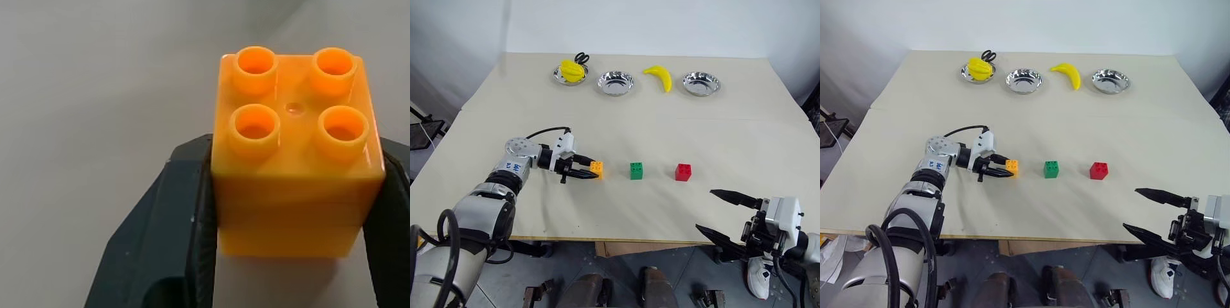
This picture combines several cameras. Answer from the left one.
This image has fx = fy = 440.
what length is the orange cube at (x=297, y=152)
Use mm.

Around 44 millimeters, longest side.

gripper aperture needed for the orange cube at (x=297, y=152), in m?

I'd put it at 0.031 meters.

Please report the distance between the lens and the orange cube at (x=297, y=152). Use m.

It's roughly 0.080 meters from the lens.

